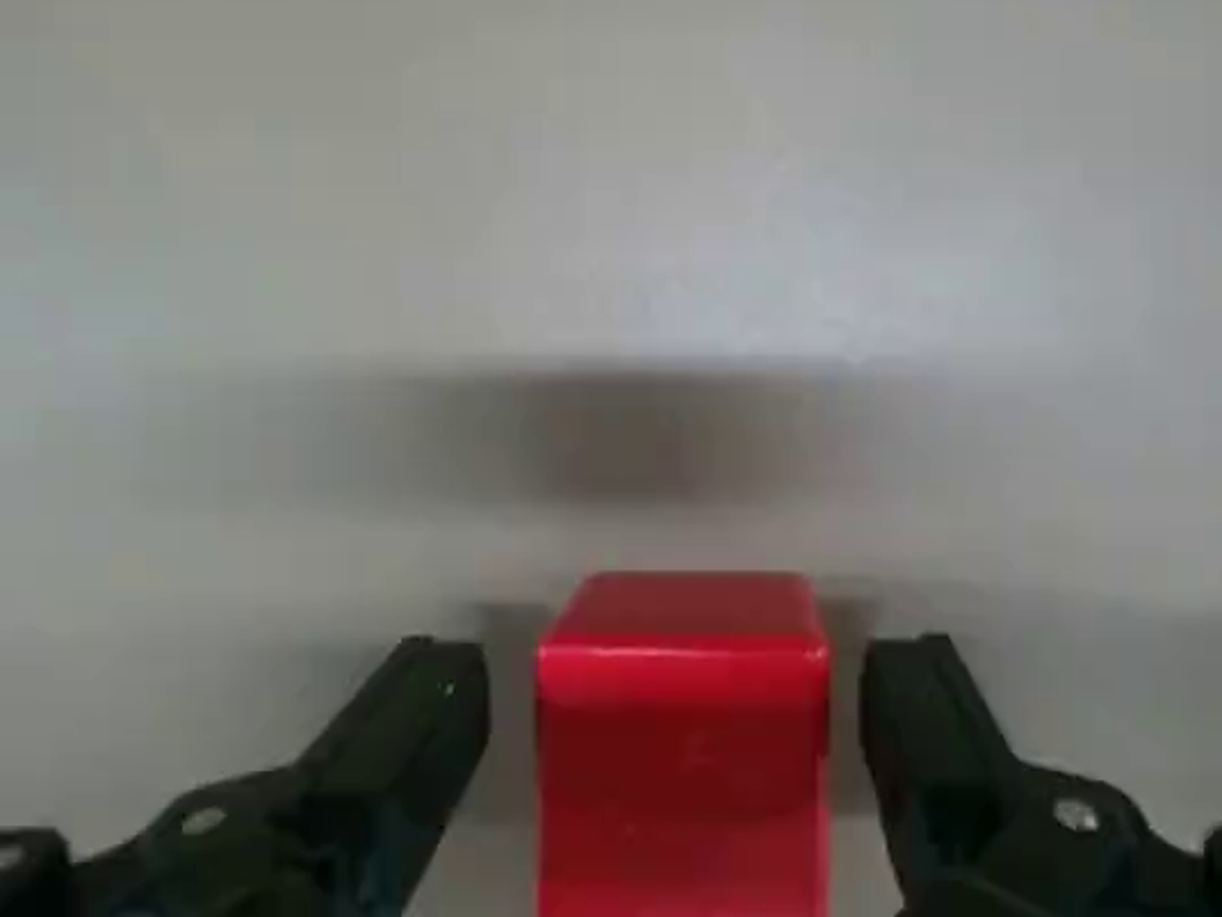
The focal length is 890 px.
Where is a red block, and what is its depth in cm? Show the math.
Position in the image: (685, 744)
Endpoints: (536, 744), (828, 744)
Span in the image = 828 - 536 = 292 px
Real span ~ 4.7 cm
Depth = focal length * real span / span in the image = 890 * 4.7 / 292 = 14.3 cm
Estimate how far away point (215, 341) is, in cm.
19.0
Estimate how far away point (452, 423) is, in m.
0.191
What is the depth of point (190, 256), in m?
0.190
